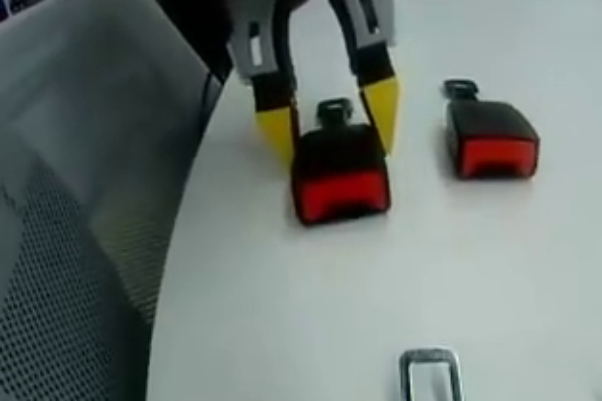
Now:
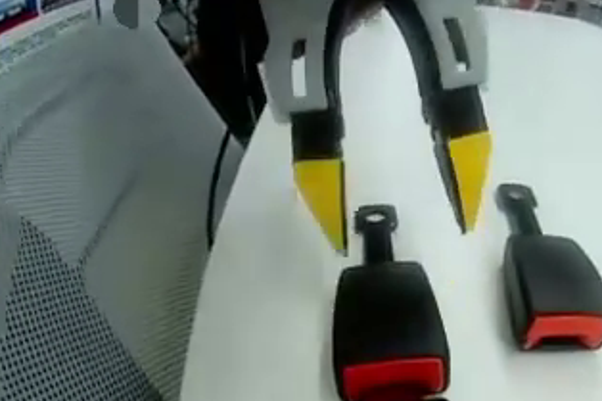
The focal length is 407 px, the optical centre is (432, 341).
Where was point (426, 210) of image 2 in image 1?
hidden
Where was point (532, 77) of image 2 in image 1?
[484, 10]
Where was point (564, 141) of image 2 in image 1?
[510, 52]
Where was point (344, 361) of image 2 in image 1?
[297, 179]
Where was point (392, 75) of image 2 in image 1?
hidden
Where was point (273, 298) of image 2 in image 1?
[243, 170]
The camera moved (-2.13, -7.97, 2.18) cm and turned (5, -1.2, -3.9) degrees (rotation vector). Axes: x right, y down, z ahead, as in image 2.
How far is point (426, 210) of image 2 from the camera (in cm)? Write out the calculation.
In image 1: hidden, so can't triangulate
Depth by eye ≈ 30.2 cm
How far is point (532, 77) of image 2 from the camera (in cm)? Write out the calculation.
In image 1: (484, 10)
Lens distortion: too large to triangulate
Depth by eye ≈ 52.0 cm
